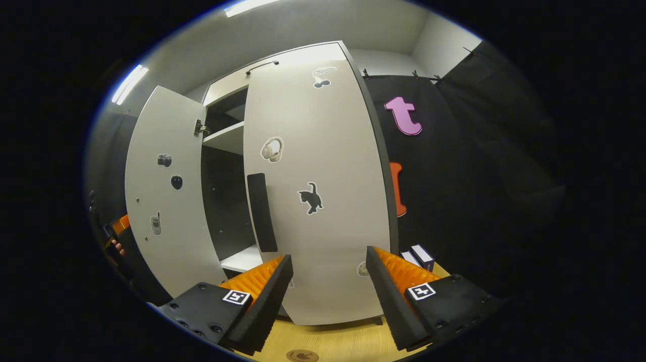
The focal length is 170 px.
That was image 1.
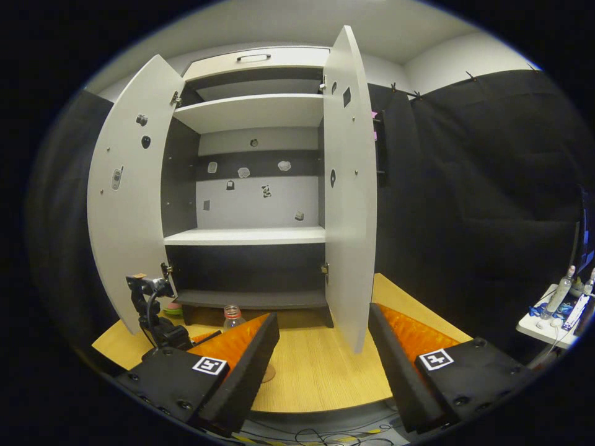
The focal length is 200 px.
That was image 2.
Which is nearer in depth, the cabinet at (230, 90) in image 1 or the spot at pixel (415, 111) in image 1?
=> cabinet at (230, 90) in image 1
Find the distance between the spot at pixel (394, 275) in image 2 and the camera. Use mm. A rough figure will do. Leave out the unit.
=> 974
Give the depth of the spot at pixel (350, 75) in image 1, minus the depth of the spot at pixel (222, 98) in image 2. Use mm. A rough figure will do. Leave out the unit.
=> -315
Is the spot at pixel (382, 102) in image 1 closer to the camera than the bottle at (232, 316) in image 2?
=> No
